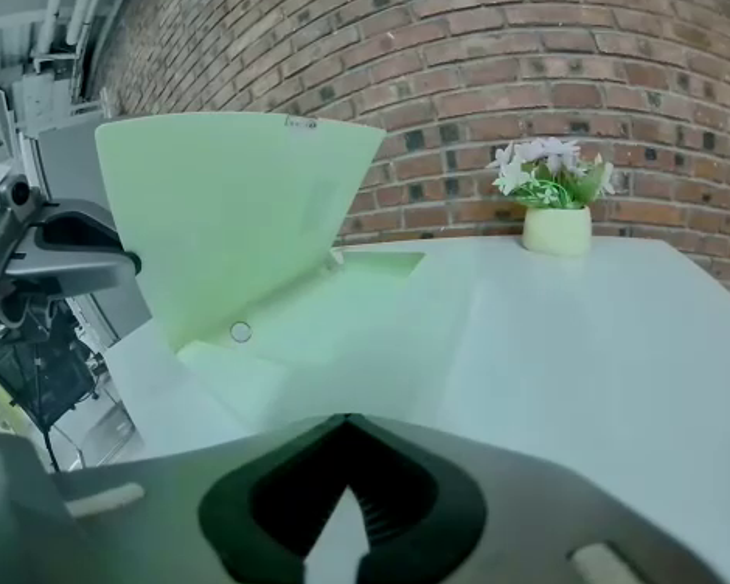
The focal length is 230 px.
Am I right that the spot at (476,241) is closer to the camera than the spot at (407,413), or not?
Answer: No
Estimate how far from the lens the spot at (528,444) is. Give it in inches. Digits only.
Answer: 5.1
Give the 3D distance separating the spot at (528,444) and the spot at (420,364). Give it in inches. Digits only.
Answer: 4.6
